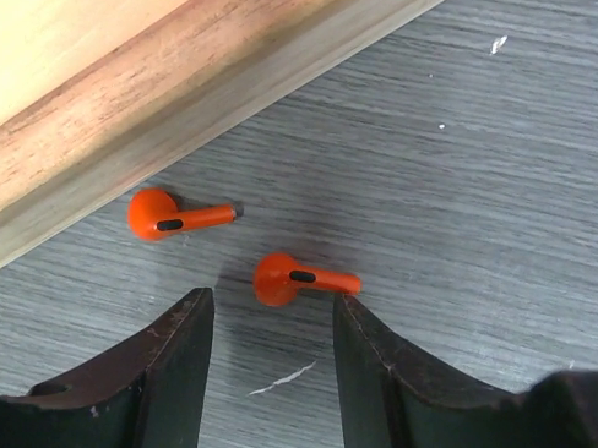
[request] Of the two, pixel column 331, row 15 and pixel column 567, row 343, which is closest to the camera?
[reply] pixel column 331, row 15
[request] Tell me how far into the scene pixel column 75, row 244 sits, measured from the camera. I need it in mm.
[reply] 157 mm
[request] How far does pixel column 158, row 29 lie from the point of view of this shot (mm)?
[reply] 100 mm
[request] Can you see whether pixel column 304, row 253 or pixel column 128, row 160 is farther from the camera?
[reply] pixel column 304, row 253
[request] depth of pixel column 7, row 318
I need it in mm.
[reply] 161 mm
